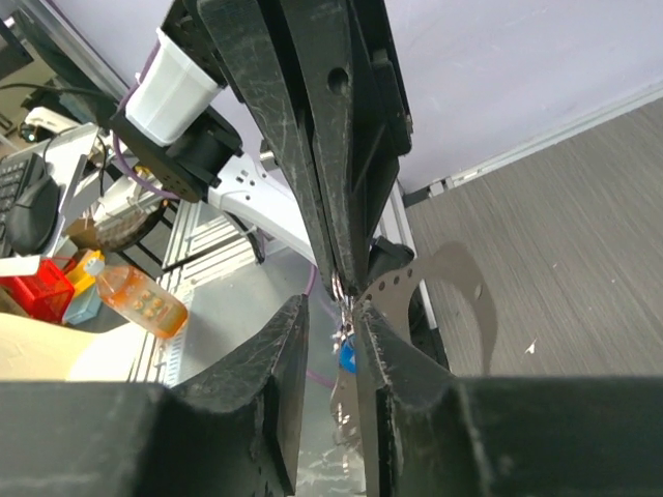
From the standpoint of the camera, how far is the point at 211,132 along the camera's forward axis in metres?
0.49

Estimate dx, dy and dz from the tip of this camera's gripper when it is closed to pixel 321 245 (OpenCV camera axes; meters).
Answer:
(-0.003, -0.021, 0.023)

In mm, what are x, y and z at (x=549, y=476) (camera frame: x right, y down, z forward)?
(15, 16, 30)

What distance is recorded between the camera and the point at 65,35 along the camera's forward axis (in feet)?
2.01

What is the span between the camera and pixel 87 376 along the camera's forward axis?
1.52m

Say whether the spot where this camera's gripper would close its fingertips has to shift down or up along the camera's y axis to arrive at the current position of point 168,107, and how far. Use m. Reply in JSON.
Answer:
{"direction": "up", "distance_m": 0.146}

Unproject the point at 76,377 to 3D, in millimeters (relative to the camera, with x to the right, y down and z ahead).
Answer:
(-890, 451, 1559)

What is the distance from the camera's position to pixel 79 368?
1.59m

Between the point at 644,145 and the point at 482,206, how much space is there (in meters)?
0.23

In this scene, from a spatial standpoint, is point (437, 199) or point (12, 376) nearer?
point (437, 199)

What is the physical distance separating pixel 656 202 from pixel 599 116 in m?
0.20

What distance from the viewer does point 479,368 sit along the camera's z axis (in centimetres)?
53.6

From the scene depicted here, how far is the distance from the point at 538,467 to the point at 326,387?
622 millimetres

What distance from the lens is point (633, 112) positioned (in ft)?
2.17

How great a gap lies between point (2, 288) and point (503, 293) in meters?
2.91

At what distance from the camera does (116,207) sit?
1.31m

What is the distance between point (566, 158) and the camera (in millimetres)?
669

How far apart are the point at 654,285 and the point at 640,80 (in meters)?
0.42

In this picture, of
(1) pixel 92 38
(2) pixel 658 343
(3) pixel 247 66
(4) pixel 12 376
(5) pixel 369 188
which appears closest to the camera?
(3) pixel 247 66

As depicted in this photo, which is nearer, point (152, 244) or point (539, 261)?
point (539, 261)

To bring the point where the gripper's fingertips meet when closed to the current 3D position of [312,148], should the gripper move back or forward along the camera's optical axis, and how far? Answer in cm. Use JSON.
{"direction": "forward", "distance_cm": 2.3}

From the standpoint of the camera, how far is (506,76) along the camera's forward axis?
709 millimetres

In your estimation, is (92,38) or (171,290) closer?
(92,38)

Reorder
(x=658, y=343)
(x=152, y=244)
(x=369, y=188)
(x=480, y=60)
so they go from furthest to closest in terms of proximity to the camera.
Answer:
1. (x=152, y=244)
2. (x=480, y=60)
3. (x=658, y=343)
4. (x=369, y=188)

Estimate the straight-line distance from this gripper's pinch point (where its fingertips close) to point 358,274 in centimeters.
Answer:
2.7

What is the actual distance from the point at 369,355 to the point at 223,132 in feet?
1.48

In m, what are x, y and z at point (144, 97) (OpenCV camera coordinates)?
(-0.169, -0.137, 0.409)
